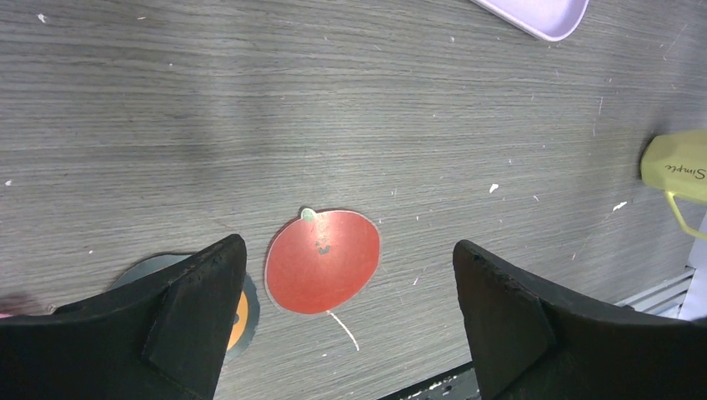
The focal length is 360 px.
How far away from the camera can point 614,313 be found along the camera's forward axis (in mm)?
71

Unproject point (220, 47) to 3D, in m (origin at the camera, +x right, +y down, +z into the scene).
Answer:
(-0.068, -0.079, 0.183)

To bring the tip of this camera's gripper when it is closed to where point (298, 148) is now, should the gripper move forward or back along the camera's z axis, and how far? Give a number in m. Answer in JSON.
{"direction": "forward", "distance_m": 0.070}

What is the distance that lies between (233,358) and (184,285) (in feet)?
0.561

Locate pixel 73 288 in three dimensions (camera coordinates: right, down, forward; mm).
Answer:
(-144, 45, 184)

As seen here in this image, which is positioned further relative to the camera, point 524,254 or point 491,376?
point 524,254

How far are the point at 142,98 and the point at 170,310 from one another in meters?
0.129

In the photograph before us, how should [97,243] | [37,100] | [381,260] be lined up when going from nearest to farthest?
1. [37,100]
2. [97,243]
3. [381,260]

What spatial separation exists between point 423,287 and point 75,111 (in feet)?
0.866

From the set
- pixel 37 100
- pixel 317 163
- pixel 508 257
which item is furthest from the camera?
pixel 508 257

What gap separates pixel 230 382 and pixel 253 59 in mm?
209

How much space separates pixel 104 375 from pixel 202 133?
0.484 ft

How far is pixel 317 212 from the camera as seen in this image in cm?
23.8

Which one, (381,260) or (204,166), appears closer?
(204,166)

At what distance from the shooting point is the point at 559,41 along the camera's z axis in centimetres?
29.9

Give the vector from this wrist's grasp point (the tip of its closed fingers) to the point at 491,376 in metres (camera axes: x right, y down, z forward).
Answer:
(0.044, 0.034, -0.043)

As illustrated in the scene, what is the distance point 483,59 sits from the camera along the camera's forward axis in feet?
0.874

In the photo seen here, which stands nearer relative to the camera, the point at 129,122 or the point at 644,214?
the point at 129,122

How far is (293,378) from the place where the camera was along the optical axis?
27.2cm

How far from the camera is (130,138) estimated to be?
6.93 inches

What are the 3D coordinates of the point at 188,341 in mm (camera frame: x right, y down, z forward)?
(-45, 38, 97)

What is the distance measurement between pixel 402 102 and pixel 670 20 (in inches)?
13.37

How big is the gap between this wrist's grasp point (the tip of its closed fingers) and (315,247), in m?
0.099

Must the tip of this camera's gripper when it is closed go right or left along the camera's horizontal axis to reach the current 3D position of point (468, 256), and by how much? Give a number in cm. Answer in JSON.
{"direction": "right", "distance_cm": 4.3}

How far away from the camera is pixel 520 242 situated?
0.357m

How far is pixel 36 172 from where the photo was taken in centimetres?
16.3

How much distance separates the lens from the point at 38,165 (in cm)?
16.2
